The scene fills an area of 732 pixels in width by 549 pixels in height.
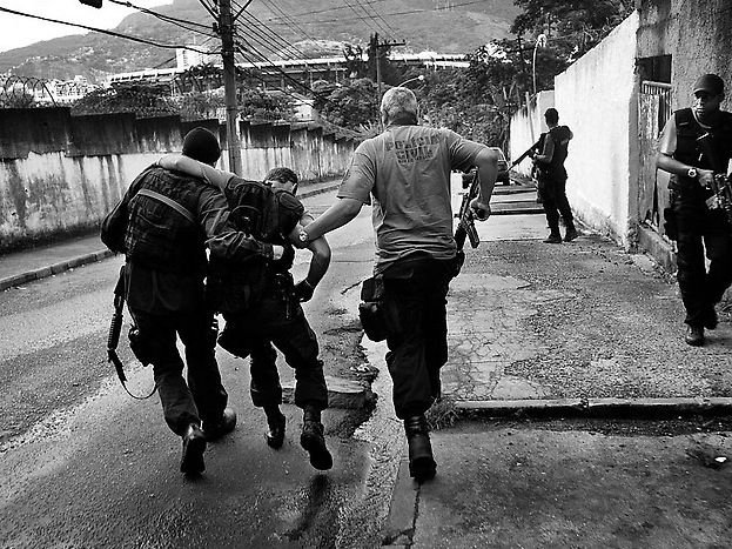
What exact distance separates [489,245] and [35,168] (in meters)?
8.83

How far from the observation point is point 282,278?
3806mm

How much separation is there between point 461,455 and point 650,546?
1136mm

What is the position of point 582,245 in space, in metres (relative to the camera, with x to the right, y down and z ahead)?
(3.15, -0.43, 10.76)

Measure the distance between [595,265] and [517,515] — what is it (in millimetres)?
6312

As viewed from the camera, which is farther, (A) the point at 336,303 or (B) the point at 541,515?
(A) the point at 336,303

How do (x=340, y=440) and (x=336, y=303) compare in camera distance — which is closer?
(x=340, y=440)

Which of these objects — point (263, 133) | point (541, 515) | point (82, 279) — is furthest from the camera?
point (263, 133)

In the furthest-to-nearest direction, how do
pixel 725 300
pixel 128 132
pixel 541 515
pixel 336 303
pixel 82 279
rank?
pixel 128 132 → pixel 82 279 → pixel 336 303 → pixel 725 300 → pixel 541 515

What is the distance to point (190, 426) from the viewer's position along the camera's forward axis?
3.72 m

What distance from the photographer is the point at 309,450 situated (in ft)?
12.2

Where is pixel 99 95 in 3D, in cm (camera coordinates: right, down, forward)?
(-899, -602, 2463)

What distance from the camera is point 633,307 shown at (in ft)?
21.9

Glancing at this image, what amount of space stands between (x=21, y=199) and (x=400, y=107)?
11800 mm

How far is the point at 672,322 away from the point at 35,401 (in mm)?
4975

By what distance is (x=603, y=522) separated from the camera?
3084mm

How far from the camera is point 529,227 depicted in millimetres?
13273

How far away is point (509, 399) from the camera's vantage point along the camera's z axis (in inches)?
176

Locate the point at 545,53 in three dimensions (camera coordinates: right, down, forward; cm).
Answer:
(704, -865, 2891)

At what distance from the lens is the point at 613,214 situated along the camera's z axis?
10885 millimetres

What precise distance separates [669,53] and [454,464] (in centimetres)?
620

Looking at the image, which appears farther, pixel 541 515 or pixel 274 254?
pixel 274 254

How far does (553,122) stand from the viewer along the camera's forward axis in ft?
34.8
